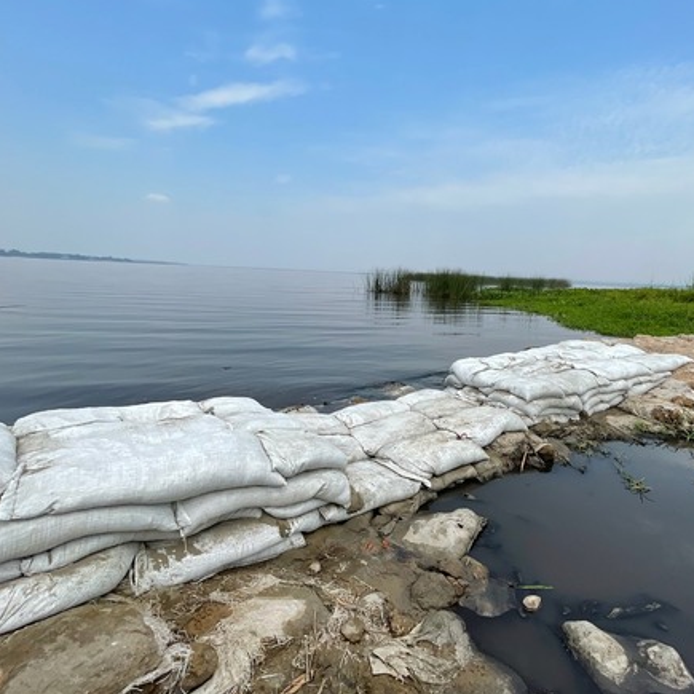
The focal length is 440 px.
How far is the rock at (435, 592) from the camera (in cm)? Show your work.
Opposite edges: (410, 589), (461, 590)
Physical size: about 27.5 cm
Size in the image = sqrt((461 - 410)^2 + (590 - 589)^2) = 51 px
Distance = focal length * physical size / size in the image = 440 * 27.5 / 51 = 237.3 cm
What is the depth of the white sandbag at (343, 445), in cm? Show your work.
Opposite edges: (322, 435), (367, 458)
Physical size: about 40.9 cm
Size in the image = sqrt((367 - 322)^2 + (458 - 435)^2) = 51 px
Distance = focal length * physical size / size in the image = 440 * 40.9 / 51 = 352.9 cm
